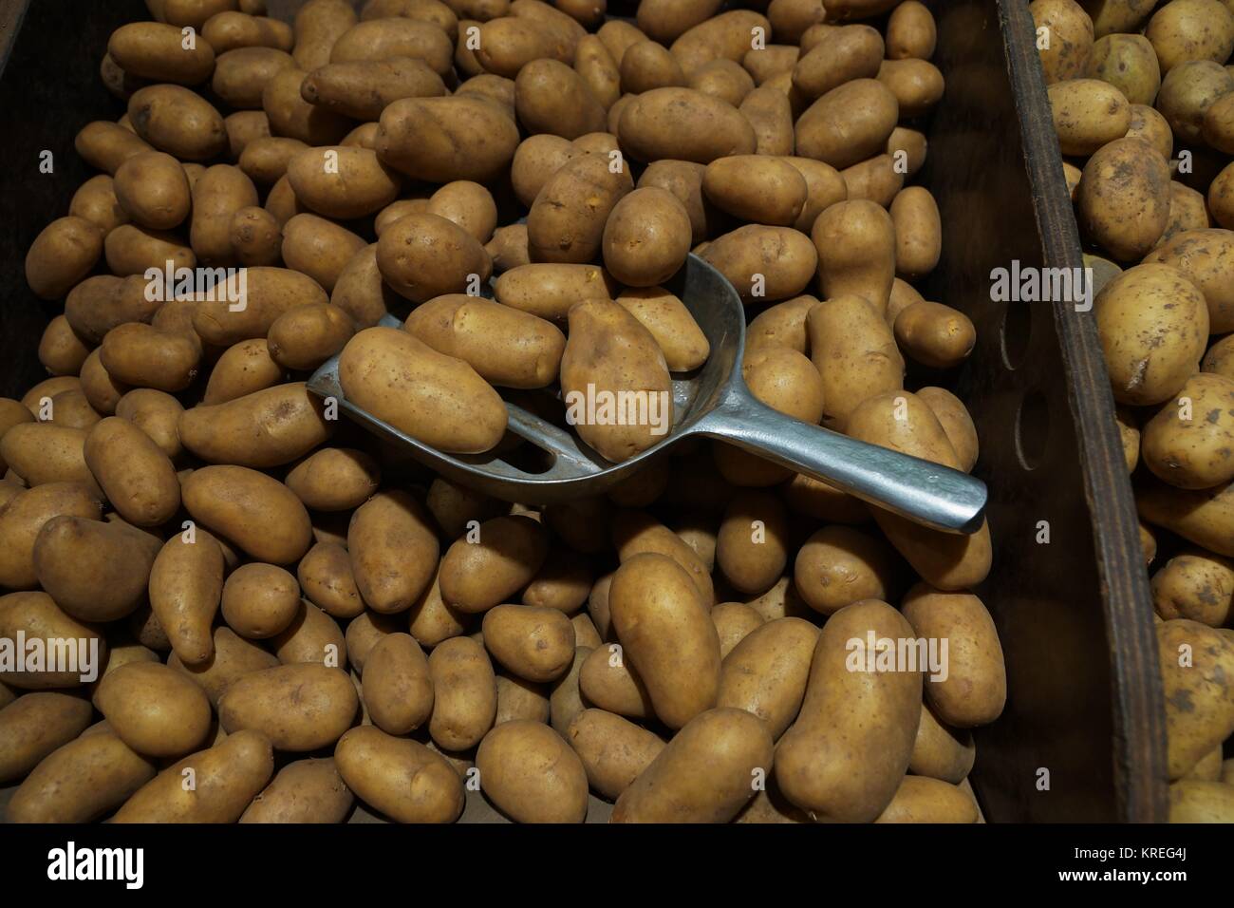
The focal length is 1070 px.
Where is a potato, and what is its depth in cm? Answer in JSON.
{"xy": [844, 726], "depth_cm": 43.9}
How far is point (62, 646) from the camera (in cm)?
49.8
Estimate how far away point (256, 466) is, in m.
0.548
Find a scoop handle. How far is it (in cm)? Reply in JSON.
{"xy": [851, 464], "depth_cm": 44.7}
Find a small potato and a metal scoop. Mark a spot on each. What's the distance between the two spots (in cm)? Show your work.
Small potato: pixel (666, 635), depth ~ 46.3 cm
Metal scoop: pixel (699, 418), depth ~ 48.4 cm
Offset across the image ~ 9.6 cm
Depth offset = 48.4 - 46.3 = 2.1 cm
Straight-line distance = sqrt(offset across the image**2 + depth offset**2) = sqrt(9.6**2 + 2.1**2) = 9.8 cm
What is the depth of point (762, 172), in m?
0.552
